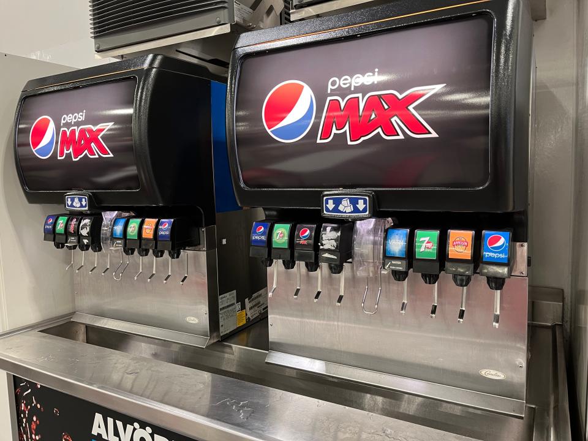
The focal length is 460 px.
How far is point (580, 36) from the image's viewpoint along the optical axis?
1368mm

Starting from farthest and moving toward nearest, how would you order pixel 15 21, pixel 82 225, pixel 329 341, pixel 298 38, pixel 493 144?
pixel 15 21
pixel 82 225
pixel 329 341
pixel 298 38
pixel 493 144

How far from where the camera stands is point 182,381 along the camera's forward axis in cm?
124

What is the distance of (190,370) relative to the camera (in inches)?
51.4

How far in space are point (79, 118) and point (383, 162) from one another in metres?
1.02

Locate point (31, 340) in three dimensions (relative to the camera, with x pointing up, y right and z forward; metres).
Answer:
(-0.42, -0.93, 1.61)

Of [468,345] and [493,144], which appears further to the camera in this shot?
[468,345]

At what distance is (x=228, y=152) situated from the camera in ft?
3.90

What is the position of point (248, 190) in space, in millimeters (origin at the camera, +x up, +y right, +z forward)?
(79, -118, 1184)

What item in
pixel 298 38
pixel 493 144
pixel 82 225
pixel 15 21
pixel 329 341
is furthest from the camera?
pixel 15 21

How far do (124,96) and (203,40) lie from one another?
38 cm

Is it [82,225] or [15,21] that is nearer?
[82,225]

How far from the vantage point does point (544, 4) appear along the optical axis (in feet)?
4.68

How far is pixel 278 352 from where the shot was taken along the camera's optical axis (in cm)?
138

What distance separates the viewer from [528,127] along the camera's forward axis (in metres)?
0.97

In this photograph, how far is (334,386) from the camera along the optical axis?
135 cm

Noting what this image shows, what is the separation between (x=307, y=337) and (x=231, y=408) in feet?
1.05

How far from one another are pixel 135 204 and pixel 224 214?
332 millimetres

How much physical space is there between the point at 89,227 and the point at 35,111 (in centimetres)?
45

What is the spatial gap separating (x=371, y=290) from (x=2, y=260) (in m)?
1.44

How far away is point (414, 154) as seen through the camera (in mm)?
975

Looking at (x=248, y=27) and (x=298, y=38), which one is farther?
(x=248, y=27)

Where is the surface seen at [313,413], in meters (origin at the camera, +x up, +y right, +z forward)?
(-0.45, 0.05, 1.06)
